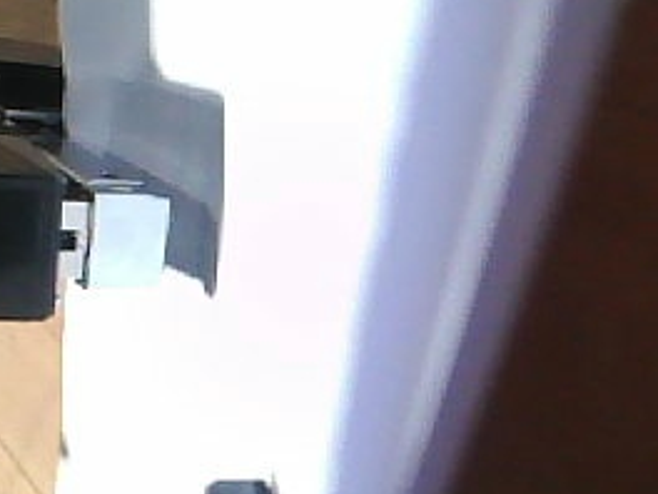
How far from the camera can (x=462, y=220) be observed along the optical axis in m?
0.15

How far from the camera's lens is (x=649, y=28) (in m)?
0.14

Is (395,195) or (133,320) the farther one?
(133,320)

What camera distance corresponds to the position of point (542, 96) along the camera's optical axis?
0.14 m

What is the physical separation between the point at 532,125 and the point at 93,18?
0.14 m

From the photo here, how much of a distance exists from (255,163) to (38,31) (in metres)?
0.15

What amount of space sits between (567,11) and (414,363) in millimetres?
50

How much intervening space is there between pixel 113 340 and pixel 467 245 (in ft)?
0.39

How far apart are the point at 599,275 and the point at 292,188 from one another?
0.169 ft

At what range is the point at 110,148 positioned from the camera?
25.1cm

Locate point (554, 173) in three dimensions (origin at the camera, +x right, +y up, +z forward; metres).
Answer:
(0.027, 0.009, 0.148)

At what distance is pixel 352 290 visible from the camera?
166 millimetres

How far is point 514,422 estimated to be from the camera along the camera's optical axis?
158 millimetres

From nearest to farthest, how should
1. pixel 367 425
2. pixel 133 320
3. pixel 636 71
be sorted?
pixel 636 71
pixel 367 425
pixel 133 320

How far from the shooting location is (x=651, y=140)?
0.14 metres

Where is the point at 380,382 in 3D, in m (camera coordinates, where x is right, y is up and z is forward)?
(0.007, -0.018, 0.164)

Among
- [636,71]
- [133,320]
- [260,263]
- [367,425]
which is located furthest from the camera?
[133,320]

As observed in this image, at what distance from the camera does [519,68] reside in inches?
5.60

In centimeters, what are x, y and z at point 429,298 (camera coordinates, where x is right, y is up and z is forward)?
(1.3, -0.7, 16.0)

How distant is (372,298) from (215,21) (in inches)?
2.64

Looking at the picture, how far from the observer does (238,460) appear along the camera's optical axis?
0.20 m

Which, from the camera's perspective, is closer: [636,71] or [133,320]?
[636,71]
